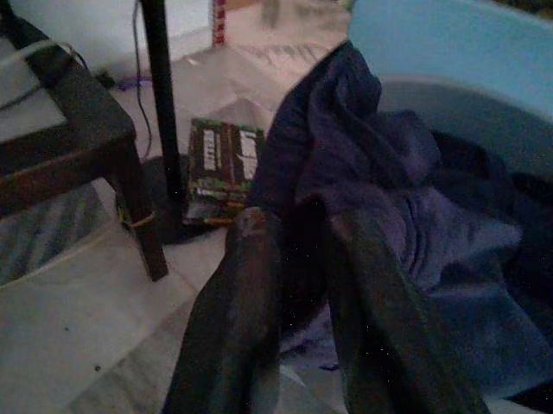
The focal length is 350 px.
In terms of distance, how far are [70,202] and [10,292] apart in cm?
25.7

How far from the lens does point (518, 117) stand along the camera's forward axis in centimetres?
37.8

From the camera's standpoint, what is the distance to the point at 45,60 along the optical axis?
56.4 cm

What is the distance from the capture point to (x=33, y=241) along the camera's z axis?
83.4cm

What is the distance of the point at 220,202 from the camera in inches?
33.47

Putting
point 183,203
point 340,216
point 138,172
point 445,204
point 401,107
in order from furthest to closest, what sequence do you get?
1. point 183,203
2. point 138,172
3. point 401,107
4. point 445,204
5. point 340,216

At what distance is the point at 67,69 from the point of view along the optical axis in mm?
560

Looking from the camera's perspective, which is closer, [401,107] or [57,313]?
[401,107]

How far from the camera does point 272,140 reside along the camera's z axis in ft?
0.735

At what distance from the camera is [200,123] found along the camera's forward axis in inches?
36.51

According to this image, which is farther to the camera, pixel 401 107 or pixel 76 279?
pixel 76 279

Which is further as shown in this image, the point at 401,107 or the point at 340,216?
the point at 401,107

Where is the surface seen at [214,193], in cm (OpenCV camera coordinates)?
(-15.2, -2.9, 82.6)

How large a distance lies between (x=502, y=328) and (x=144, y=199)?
554mm

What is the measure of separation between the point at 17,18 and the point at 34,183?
1.297 ft

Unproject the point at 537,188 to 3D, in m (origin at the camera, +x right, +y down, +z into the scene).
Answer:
(0.268, -0.018, 0.358)

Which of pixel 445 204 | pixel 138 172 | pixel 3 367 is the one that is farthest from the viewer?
pixel 3 367

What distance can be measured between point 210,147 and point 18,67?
0.420 m

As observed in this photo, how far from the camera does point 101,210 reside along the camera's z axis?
2.998ft

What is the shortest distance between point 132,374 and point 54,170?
0.462 metres

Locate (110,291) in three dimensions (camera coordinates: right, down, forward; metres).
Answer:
(-0.385, 0.197, 0.792)

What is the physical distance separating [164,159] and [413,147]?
2.352 ft

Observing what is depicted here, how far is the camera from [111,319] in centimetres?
75.7
